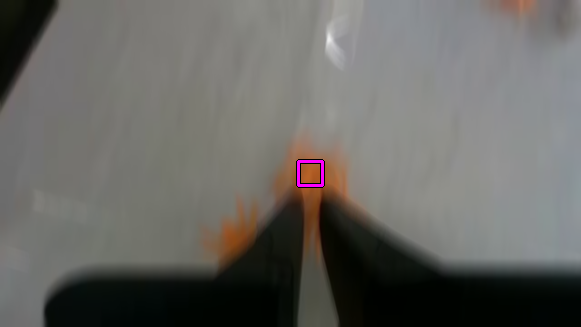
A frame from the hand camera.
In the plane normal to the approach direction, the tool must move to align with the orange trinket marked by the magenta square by 0.2 centimeters left and 1.0 centimeters up.
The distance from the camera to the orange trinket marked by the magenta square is 11.8 centimeters.
